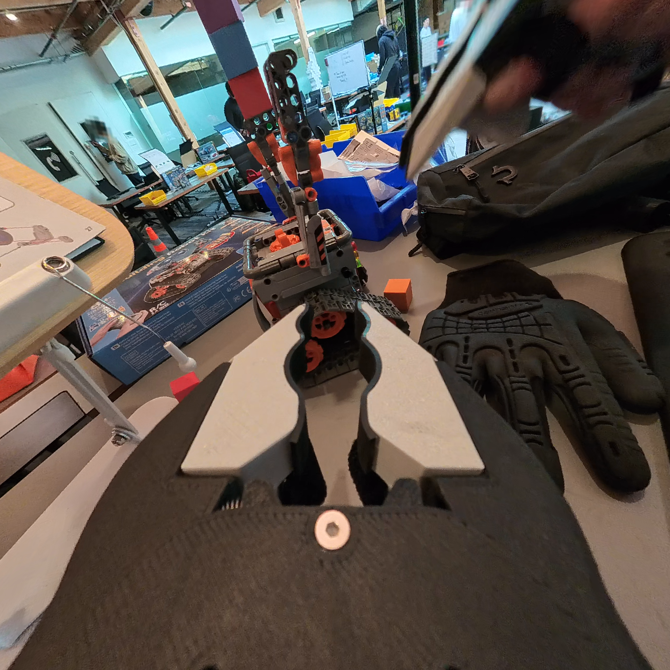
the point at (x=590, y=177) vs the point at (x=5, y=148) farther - the point at (x=5, y=148)
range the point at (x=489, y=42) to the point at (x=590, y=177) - 23 centimeters
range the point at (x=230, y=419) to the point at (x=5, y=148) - 811 centimeters
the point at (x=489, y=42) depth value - 15 centimeters
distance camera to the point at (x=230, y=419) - 7 centimeters
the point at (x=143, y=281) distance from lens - 45 centimeters
